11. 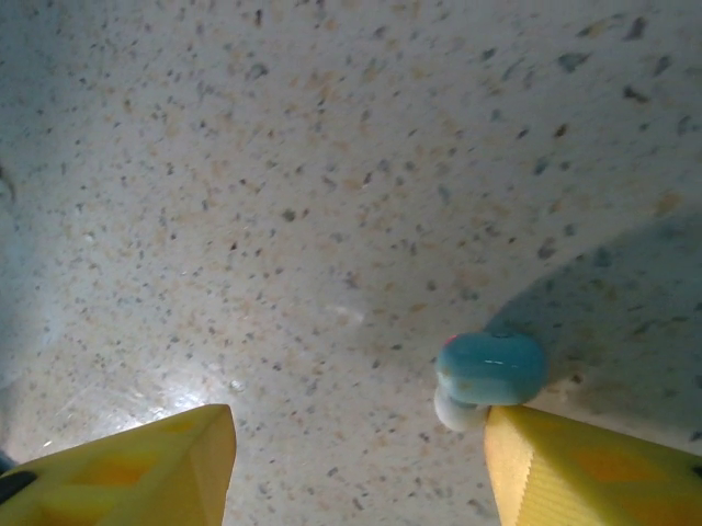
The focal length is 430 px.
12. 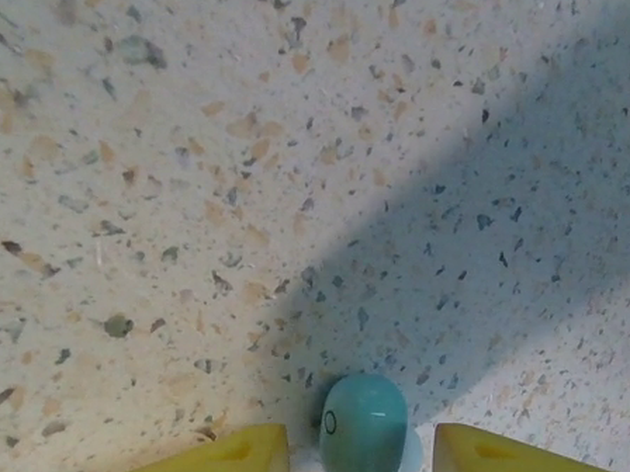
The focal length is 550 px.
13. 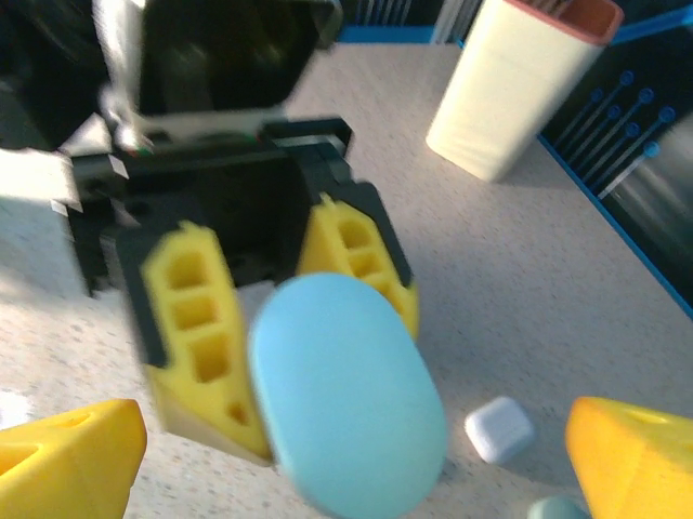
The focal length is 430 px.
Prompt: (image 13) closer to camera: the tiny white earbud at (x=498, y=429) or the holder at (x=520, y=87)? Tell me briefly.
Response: Should be the tiny white earbud.

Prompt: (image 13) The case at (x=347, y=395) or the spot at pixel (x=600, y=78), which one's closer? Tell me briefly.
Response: That's the case at (x=347, y=395).

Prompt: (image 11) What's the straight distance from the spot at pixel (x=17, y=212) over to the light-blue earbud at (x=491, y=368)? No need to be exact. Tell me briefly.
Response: It comes to 20 centimetres.

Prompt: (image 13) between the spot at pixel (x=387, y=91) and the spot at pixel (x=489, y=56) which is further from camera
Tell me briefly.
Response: My answer is the spot at pixel (x=387, y=91).

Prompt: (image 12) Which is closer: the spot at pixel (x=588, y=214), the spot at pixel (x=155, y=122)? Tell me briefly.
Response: The closer one is the spot at pixel (x=155, y=122).

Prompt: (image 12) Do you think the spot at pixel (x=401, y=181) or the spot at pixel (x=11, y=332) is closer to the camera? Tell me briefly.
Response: I'd say the spot at pixel (x=11, y=332).

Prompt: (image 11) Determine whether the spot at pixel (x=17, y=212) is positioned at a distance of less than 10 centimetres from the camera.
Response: nope

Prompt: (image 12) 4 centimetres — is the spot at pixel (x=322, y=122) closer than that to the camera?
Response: nope

